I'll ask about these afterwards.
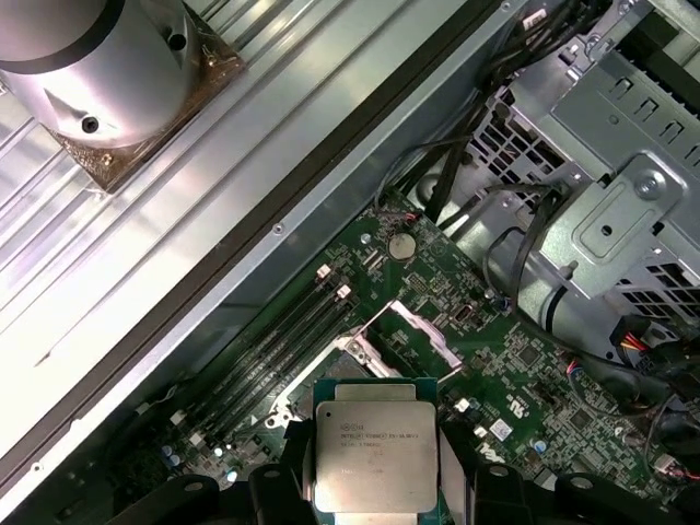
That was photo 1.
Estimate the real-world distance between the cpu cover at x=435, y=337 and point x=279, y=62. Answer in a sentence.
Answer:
The 3D distance between the cpu cover at x=435, y=337 and point x=279, y=62 comes to 263 mm.
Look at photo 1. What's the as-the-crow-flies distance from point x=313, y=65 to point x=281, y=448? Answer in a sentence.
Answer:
Taking depth into account, point x=313, y=65 and point x=281, y=448 are 311 mm apart.
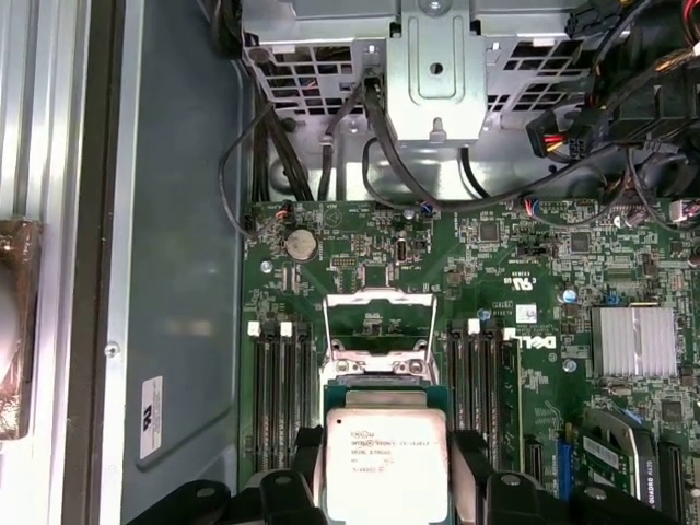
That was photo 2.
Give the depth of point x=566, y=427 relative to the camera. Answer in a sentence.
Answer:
Seen from the camera, point x=566, y=427 lies at a depth of 264 mm.
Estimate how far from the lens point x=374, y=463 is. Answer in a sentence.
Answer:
Point x=374, y=463 has a depth from the camera of 146 mm.
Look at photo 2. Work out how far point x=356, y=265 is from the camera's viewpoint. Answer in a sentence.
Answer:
The distance between the camera and point x=356, y=265 comes out to 285 mm.
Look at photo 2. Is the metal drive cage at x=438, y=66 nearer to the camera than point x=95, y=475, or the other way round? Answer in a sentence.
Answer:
Weighing point x=95, y=475 against the metal drive cage at x=438, y=66 for camera distance, the nearer is point x=95, y=475.
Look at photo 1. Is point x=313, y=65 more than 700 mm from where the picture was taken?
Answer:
no
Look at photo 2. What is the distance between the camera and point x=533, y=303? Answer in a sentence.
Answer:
The range from the camera to point x=533, y=303 is 277 mm.
